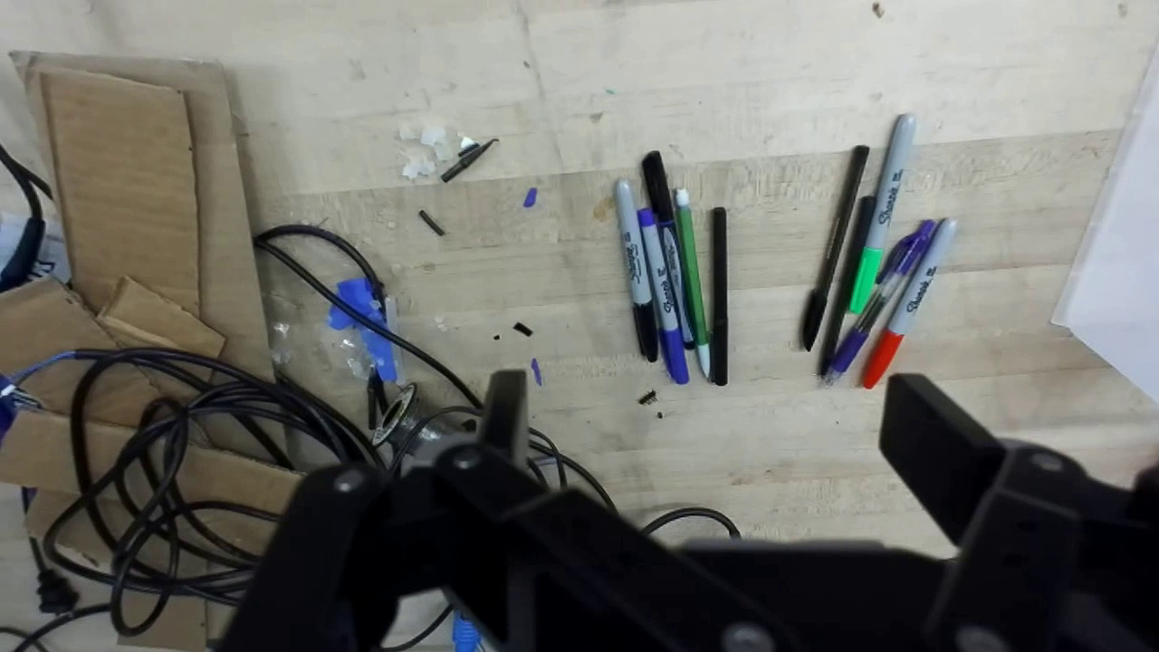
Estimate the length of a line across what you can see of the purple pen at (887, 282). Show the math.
Real size ≈ 13.2 cm
Endpoints: (825, 378), (928, 220)
Size in pixels = sqrt((928 - 825)^2 + (378 - 220)^2) = 189 px
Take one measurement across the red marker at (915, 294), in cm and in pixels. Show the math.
Real size ≈ 13.3 cm
Endpoints: (866, 388), (954, 220)
Size in pixels = sqrt((954 - 866)^2 + (388 - 220)^2) = 190 px
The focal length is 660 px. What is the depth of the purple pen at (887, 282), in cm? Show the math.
Distance from the camera = focal length * real size / size in pixels = 660 * 13.2 / 189 = 46.1 cm
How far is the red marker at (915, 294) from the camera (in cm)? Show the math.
Distance from the camera = focal length * real size / size in pixels = 660 * 13.3 / 190 = 46.2 cm
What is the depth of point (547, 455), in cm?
52.8
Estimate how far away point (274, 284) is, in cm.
44.9
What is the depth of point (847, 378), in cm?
50.6
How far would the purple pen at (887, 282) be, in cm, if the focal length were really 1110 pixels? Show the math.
Distance from the camera = focal length * real size / size in pixels = 1110 * 13.2 / 189 = 77.5 cm
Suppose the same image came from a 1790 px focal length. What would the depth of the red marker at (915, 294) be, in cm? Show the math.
Distance from the camera = focal length * real size / size in pixels = 1790 * 13.3 / 190 = 125.3 cm
